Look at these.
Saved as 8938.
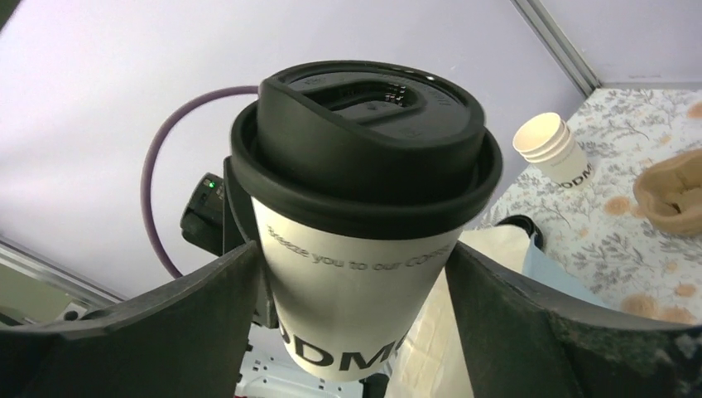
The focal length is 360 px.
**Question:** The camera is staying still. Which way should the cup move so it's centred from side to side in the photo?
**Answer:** left

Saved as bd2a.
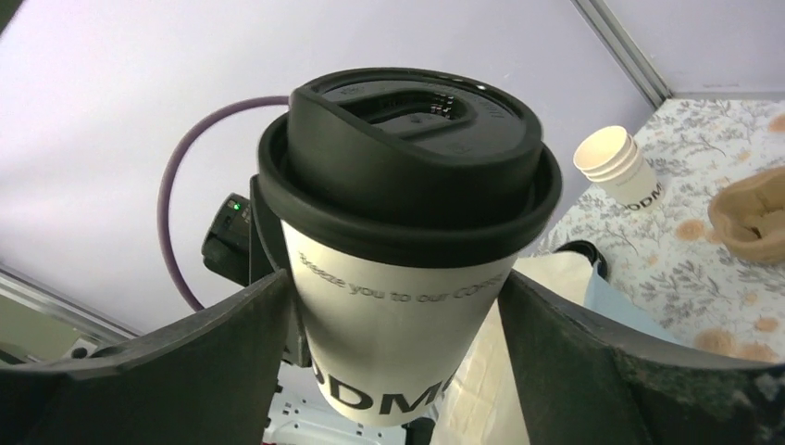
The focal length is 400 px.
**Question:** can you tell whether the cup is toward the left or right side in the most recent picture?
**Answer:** right

